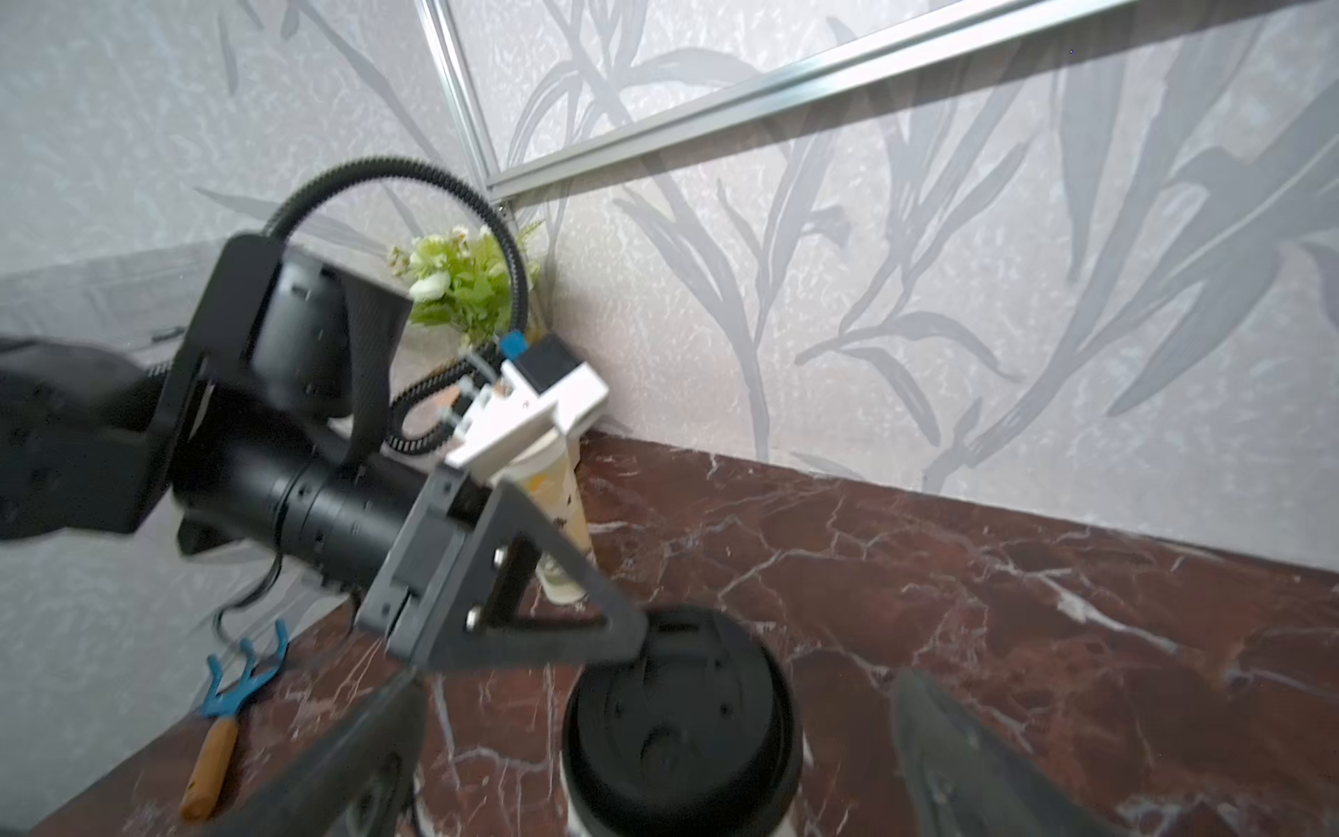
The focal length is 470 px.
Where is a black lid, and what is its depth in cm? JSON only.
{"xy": [681, 725], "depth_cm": 16.4}
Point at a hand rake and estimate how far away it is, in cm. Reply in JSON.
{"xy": [224, 718], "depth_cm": 44.2}
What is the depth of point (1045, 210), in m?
0.378
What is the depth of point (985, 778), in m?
0.068
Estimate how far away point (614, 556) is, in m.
0.536
